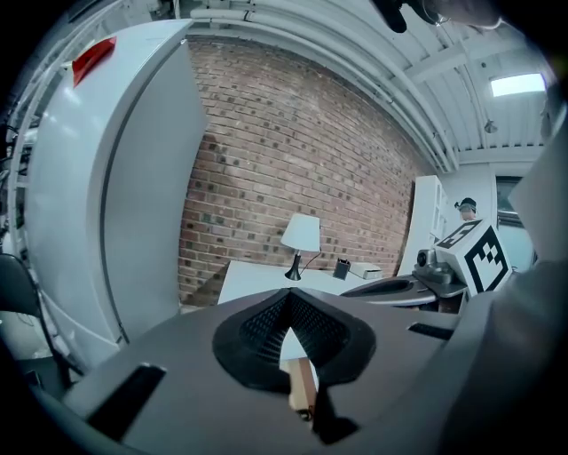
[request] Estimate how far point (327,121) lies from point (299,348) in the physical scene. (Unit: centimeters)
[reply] 128.6 cm
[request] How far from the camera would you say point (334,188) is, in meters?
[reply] 0.932 m
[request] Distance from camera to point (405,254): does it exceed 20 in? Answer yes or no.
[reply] Yes
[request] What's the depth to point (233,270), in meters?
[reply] 0.655 m
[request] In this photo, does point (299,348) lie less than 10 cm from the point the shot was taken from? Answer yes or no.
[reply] No
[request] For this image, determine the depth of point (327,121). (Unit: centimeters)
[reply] 84.9 cm
